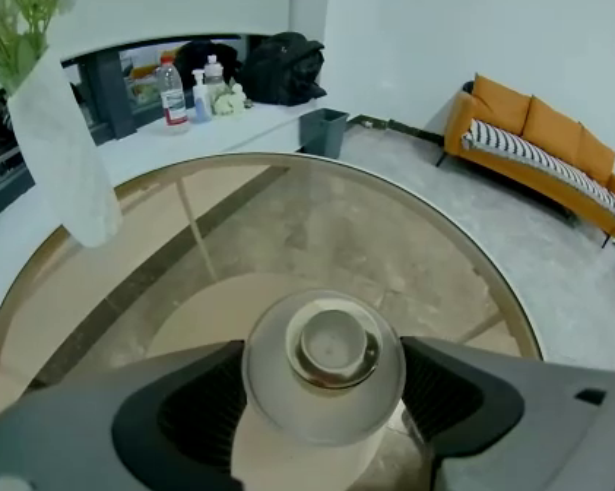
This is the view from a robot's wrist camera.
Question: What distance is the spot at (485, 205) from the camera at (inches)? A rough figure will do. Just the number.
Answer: 44

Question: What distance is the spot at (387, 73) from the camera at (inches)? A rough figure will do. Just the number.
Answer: 62

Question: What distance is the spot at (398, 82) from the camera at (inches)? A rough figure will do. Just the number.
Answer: 62

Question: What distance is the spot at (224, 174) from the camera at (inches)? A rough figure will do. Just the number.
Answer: 15

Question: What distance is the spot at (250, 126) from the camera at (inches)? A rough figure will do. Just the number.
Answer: 31

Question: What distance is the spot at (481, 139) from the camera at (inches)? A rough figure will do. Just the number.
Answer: 42

